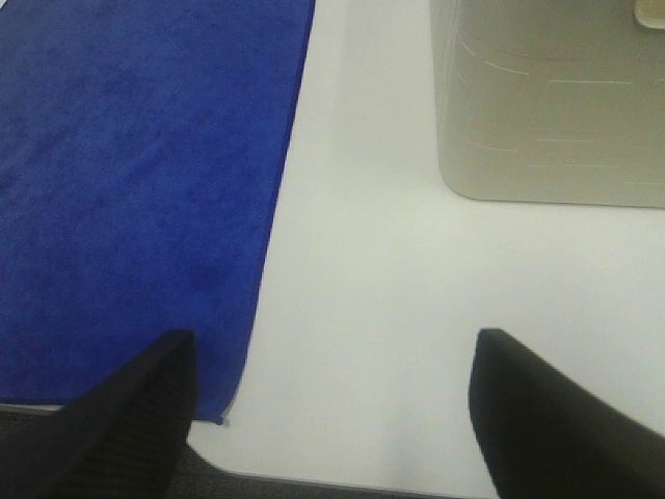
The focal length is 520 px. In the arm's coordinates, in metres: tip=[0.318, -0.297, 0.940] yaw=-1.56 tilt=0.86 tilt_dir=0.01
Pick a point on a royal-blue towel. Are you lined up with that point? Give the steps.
Royal-blue towel: pixel (147, 109)
Where the gripper would land if lowered vertically: (321, 455)
Offset right in the picture ≈ -0.153 m
Offset up in the picture ≈ 0.283 m
Picture right, in the arm's axes = (cos(yaw), sin(yaw)) = (cos(-1.56), sin(-1.56)) = (0.011, -1.000)
Picture up, in the arm's axes = (-sin(yaw), cos(yaw)) = (1.000, 0.011)
Move = offset right * picture right + offset up * picture up = -0.153 * (0.011, -1.000) + 0.283 * (1.000, 0.011) = (0.281, 0.156) m
Target = tip + move = (0.318, -0.297) + (0.281, 0.156) = (0.599, -0.141) m
Length of the move = sqrt(0.281^2 + 0.156^2) = 0.321 m
Lined up (within 0.02 m)? 0.321 >= 0.02, so no
